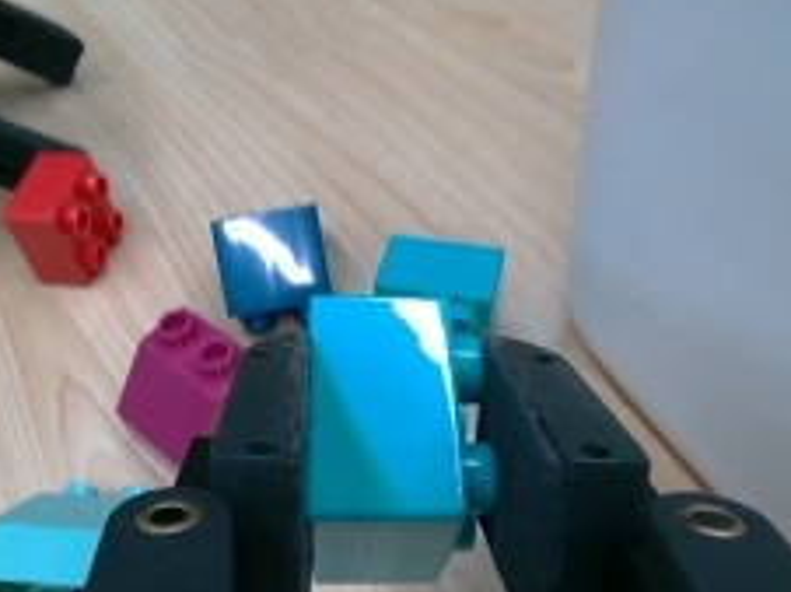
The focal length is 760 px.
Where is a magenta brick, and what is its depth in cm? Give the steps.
Position in the image: (183, 366)
Endpoints: (157, 447), (200, 318)
Size in pixels = √((200 - 157)² + (447 - 318)²) = 136 px
Real size ≈ 3.6 cm
Distance from the camera = focal length · real size / size in pixels = 760 · 3.6 / 136 = 20.1 cm
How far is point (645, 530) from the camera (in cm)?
7.3
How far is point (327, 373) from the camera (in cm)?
10.6
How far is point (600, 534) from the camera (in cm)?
7.6
